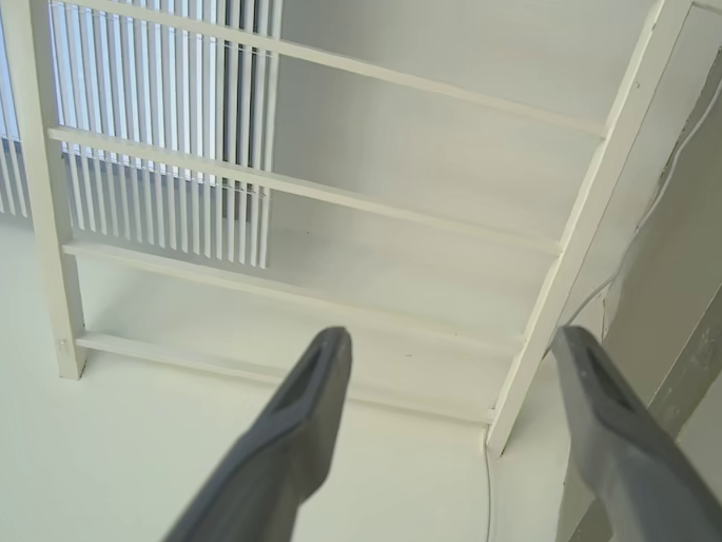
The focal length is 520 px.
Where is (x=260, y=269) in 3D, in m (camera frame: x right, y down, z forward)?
(-0.216, -0.001, 1.178)

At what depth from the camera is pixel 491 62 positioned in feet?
3.071

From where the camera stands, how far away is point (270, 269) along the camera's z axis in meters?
1.185

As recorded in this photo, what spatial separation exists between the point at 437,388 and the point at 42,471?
77.0cm

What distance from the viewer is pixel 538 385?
106.5cm

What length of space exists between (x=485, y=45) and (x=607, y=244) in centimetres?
45.8

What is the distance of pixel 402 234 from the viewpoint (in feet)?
3.600

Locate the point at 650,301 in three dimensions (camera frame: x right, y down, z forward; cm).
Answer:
(50.4, 5.1, 83.2)

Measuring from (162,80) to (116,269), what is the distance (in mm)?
418

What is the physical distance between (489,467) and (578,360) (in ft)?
3.367

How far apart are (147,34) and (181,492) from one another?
2.636ft

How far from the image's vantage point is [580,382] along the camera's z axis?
3.45 inches

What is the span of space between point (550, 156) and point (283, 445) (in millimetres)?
1019

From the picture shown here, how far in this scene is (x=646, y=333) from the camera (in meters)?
0.821

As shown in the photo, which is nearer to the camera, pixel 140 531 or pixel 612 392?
pixel 612 392

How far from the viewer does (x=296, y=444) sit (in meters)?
0.083

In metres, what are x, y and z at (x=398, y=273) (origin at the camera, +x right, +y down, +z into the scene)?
(0.087, 0.007, 1.143)

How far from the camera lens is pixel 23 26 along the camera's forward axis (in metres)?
0.798

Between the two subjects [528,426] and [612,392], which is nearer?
[612,392]

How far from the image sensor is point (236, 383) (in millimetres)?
1079
